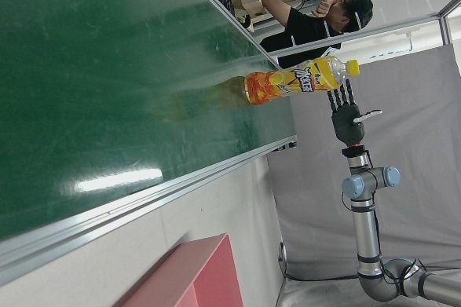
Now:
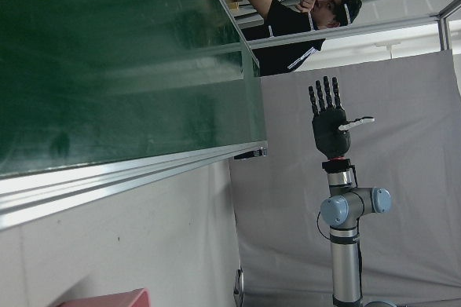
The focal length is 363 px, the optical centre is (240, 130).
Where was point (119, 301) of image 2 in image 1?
[214, 239]
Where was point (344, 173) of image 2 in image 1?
[361, 157]
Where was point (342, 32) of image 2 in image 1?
[355, 36]
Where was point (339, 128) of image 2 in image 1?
[354, 120]
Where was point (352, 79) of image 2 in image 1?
[366, 76]
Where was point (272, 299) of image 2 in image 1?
[310, 266]
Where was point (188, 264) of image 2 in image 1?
[243, 232]
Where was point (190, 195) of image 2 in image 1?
[240, 182]
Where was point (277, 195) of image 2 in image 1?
[309, 179]
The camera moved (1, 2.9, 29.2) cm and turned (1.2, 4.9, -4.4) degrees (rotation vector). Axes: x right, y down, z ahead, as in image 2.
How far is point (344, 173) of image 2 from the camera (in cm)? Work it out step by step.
Match in image 1: (361, 157)
Lens distortion: small
With the camera's turn undone = (361, 157) rotated by (-1.2, -4.9, 4.4) degrees = (325, 172)
Disparity in x = 325 - 344 = -19 px
Pixels from centre = 325 - 240 = 85 px
Depth = (focal length * move right - pixels from centre * move ahead) / disparity = (363 * 1 - 85 * 29.2) / (-19) = (363 - 2482) / (-19) = -2119 / (-19) = 111.5 cm
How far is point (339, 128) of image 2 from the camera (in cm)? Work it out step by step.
Match in image 1: (354, 120)
Lens distortion: small
With the camera's turn undone = (354, 120) rotated by (-1.2, -4.9, 4.4) degrees = (321, 135)
Disparity in x = 321 - 339 = -18 px
Pixels from centre = 321 - 240 = 81 px
Depth = (focal length * move right - pixels from centre * move ahead) / disparity = (363 * 1 - 81 * 29.2) / (-18) = (363 - 2365.2) / (-18) = -2002.2 / (-18) = 111.2 cm
